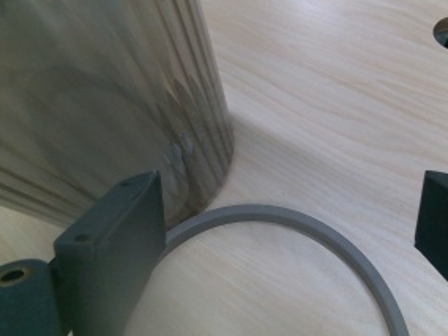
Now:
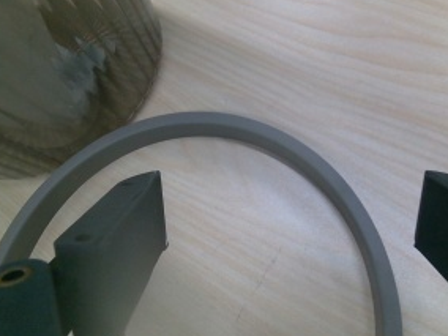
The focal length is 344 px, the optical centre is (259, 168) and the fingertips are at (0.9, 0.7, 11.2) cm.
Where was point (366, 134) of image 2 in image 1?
[392, 231]
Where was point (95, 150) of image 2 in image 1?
[186, 228]
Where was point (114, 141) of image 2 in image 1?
[197, 219]
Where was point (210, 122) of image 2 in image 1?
[272, 211]
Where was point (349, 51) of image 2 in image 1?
[379, 161]
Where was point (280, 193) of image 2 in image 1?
[325, 272]
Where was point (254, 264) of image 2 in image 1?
[306, 328]
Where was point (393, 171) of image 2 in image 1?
[412, 262]
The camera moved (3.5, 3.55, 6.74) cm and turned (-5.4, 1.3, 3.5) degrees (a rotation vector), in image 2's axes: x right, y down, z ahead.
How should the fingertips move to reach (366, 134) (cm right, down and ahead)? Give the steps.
Match in image 1: (392, 231)
Lens distortion: small
Without the rotation = (392, 231) rotated by (5.4, -1.3, -3.5) degrees = (384, 190)
Shift in y = 190 - 134 = 56 px
Pixels from centre = 190 - 168 = 22 px
Depth = (focal length × move down - pixels from centre × move ahead) / shift = (344 × 3.55 - 22 × 6.74) / 56 = (1221.2 - 148.28) / 56 = 1072.92 / 56 = 19.2 cm
Right of the camera = (x - centre x) × depth / focal length = (366 - 259) × 19.2 / 344 = 6.0 cm
Down from the camera = (y - centre y) × depth / focal length = (134 - 168) × 19.2 / 344 = -1.9 cm
From the fingertips = (right, down, depth) - fingertips = (6.0, -1.9, 19.2) - (0.9, 0.7, 11.2) = (5.1, -2.6, 8.0) cm
If I closed now, would that point be between the fingertips? no
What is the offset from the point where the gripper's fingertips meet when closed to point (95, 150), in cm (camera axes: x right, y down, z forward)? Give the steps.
Match in image 1: (186, 228)
Lens distortion: small
Without the rotation = (186, 228) rotated by (5.4, -1.3, -3.5) degrees = (182, 200)
Shift in x = 182 - 95 = 87 px
Pixels from centre = 182 - 259 = -77 px
Depth = (focal length × move right - pixels from centre × move ahead) / shift = (344 × 3.5 - (-77) × 6.74) / 87 = (1204 - (-518.98)) / 87 = 1722.98 / 87 = 19.8 cm
Right of the camera = (x - centre x) × depth / focal length = (95 - 259) × 19.8 / 344 = -9.4 cm
Down from the camera = (y - centre y) × depth / focal length = (150 - 168) × 19.8 / 344 = -1.0 cm
From the fingertips = (right, down, depth) - fingertips = (-9.4, -1.0, 19.8) - (0.9, 0.7, 11.2) = (-10.3, -1.7, 8.6) cm
If I closed now, would that point be between the fingertips? no
